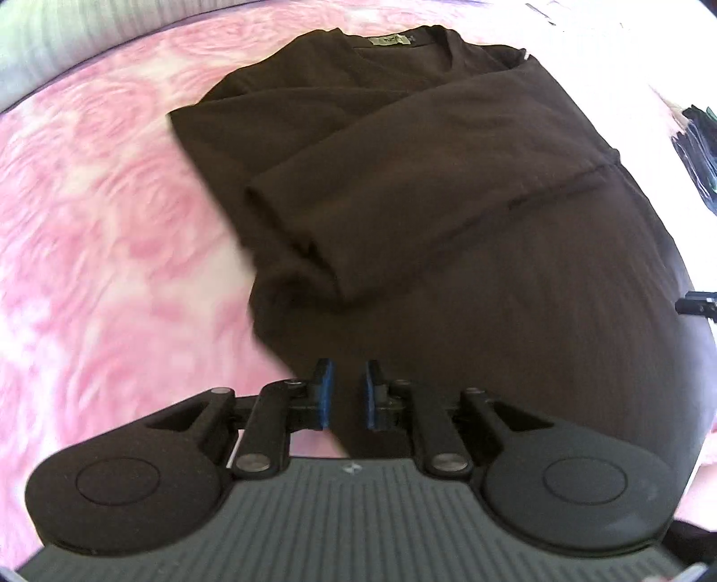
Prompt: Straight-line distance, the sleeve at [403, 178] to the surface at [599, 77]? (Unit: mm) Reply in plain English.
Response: 625 millimeters

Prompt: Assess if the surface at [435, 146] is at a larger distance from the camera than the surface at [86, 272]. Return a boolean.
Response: True

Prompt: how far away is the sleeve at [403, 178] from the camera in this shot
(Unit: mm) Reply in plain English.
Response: 205 millimeters or so.

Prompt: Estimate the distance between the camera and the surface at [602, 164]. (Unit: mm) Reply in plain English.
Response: Depth: 276 millimeters.

